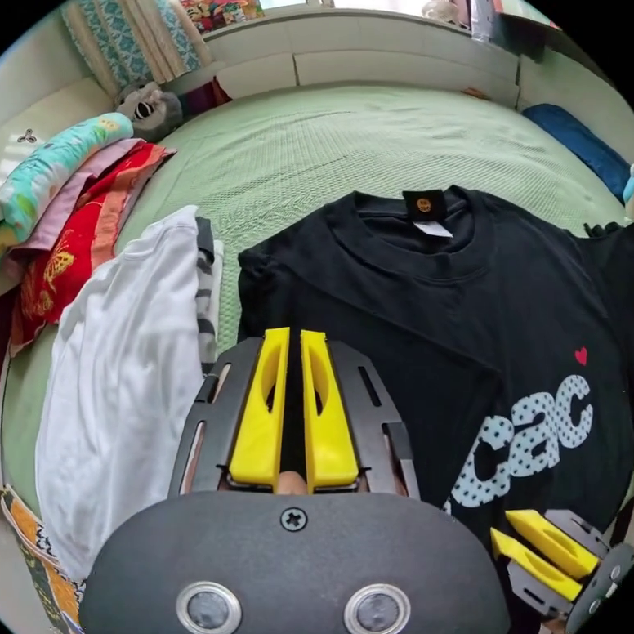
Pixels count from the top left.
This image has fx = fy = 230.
<question>Find the depth of the spot at (454, 165). A rough figure will do. Don't use digits.</question>
<answer>Thirty-six centimetres.</answer>
<question>Depth estimate for the spot at (403, 175), please. A rough figure will do. Don't use digits.</question>
<answer>Thirty-four centimetres.</answer>
<question>If you stretched a string from the spot at (454, 165) straight to the spot at (433, 489), how long would it be? A rough figure will do. Don't use digits.</question>
<answer>Fifty-two centimetres.</answer>
